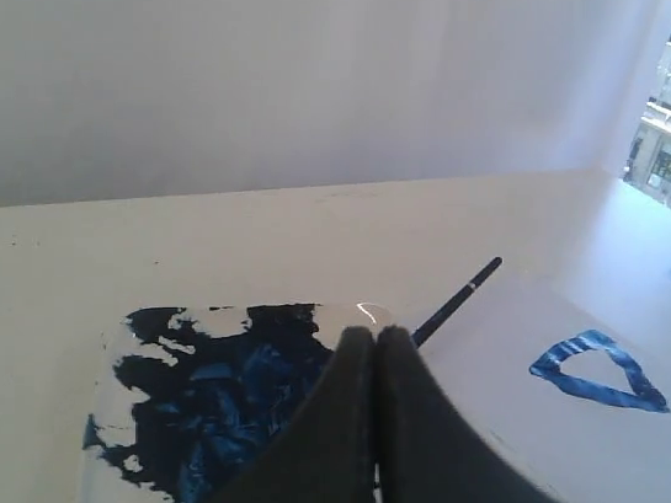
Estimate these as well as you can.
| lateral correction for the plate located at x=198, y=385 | Left |
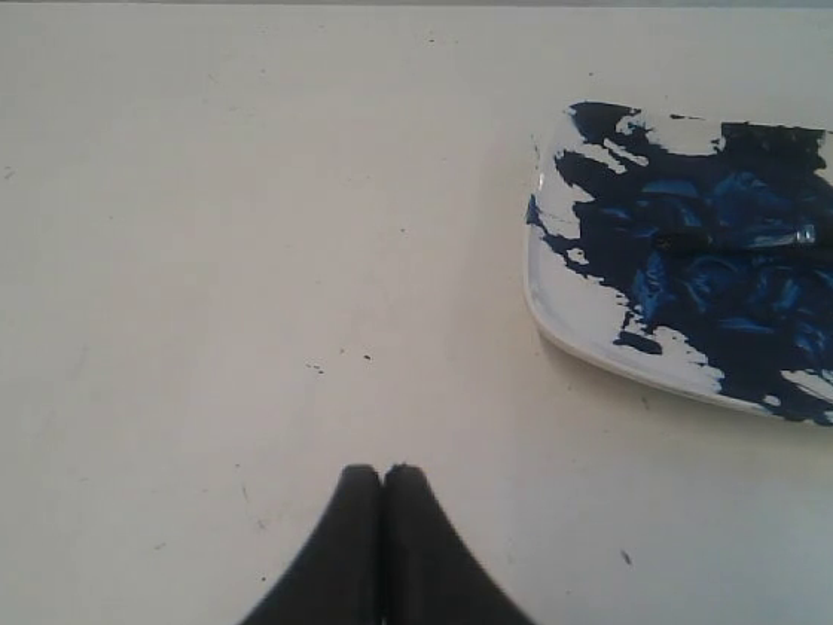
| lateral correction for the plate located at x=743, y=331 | Right |
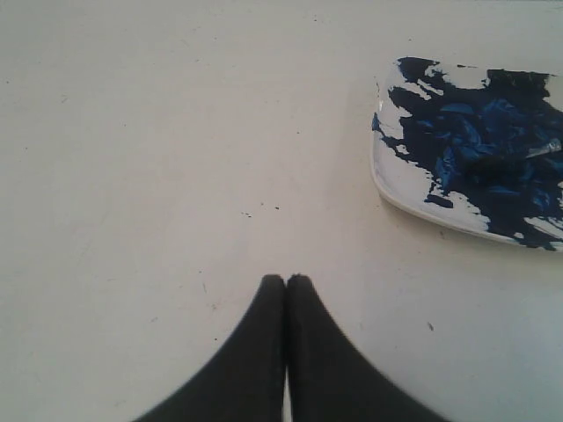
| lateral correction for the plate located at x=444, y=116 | Right |
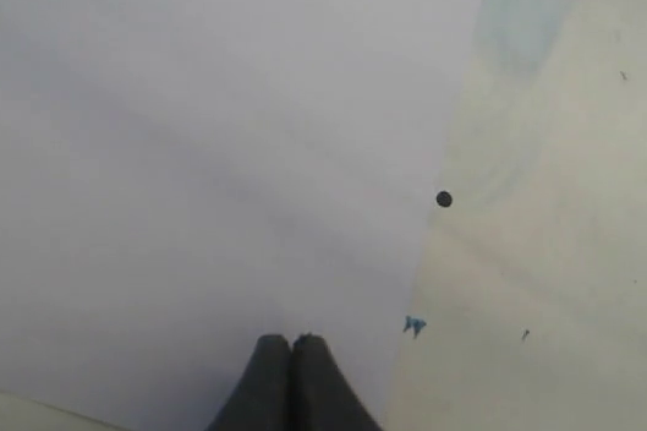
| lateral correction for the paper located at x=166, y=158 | Left |
